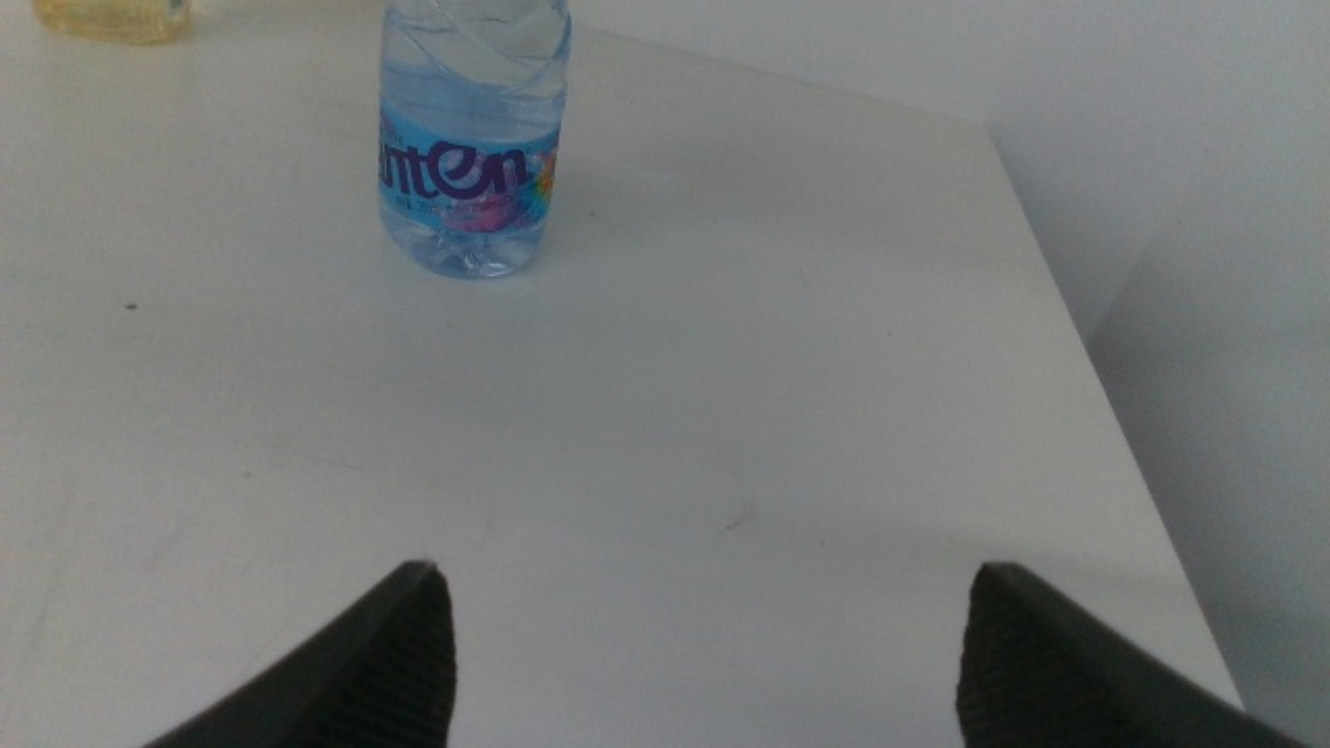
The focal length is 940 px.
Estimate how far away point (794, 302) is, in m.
0.409
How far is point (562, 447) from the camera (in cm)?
31.4
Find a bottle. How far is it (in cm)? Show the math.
Position in the image: (472, 73)
Opposite edges: (381, 136), (558, 140)
Span in the image = sqrt((558 - 381)^2 + (140 - 136)^2) = 177 px
Physical span ≈ 6.4 cm
Distance = focal length * physical span / span in the image = 940 * 6.4 / 177 = 34.0 cm
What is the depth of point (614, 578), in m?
0.279
